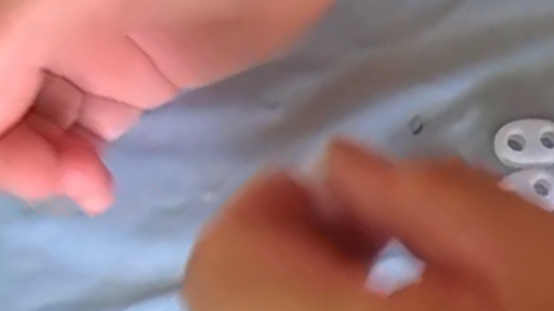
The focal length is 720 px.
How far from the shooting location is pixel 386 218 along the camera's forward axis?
0.425 feet

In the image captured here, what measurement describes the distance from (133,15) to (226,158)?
65 millimetres

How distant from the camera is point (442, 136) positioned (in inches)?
8.75

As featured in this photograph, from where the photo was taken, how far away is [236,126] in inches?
8.99

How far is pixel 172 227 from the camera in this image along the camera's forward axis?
0.726 ft

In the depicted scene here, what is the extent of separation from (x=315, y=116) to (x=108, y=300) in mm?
82

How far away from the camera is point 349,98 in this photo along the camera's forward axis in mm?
228

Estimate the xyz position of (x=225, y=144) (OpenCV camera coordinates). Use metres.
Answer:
(-0.015, -0.003, 0.227)

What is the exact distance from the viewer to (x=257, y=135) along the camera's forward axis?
0.742 feet

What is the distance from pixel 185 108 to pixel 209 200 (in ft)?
0.098

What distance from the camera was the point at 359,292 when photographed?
0.344 ft

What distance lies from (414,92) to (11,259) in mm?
130

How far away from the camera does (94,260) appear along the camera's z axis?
0.219m

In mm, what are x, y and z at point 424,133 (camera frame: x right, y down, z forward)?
(46, -7, 223)

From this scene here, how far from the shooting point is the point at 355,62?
0.234 m

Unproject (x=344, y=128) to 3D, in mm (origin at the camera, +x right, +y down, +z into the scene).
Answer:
(21, -8, 224)

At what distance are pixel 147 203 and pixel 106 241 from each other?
0.64 inches
